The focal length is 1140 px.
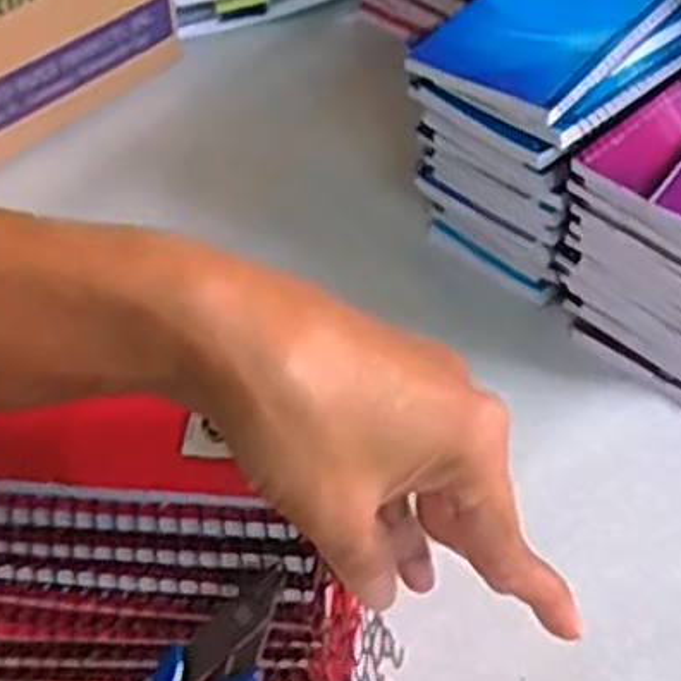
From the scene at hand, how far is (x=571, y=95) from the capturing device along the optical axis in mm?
531

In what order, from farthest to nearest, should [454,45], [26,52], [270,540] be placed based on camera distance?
1. [26,52]
2. [454,45]
3. [270,540]

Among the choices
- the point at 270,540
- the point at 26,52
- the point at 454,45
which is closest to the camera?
the point at 270,540

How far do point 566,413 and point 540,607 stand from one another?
9.16 inches

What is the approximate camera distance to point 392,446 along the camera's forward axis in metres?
0.286

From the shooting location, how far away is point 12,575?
1.173ft

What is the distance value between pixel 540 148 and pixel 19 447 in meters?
0.289

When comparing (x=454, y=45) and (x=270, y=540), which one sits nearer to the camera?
(x=270, y=540)

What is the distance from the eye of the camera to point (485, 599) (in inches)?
18.62

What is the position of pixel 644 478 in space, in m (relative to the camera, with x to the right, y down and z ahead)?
(0.142, 0.065, 0.527)

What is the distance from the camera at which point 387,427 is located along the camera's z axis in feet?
0.933

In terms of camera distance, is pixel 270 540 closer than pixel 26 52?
Yes

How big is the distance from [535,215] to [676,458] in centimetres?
13.7

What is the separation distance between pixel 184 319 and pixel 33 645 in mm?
163

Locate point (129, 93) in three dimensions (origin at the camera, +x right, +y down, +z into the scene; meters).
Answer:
(-0.133, -0.156, 0.733)

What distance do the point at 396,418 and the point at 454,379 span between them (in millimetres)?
22

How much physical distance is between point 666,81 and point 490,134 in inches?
3.63

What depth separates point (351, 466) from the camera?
0.930 feet

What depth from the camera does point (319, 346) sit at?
27.7cm

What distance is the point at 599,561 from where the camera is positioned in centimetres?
49.0

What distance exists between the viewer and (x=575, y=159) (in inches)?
20.60

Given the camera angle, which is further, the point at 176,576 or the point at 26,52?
the point at 26,52

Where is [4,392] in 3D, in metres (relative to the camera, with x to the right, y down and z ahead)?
(-0.081, 0.013, 0.277)
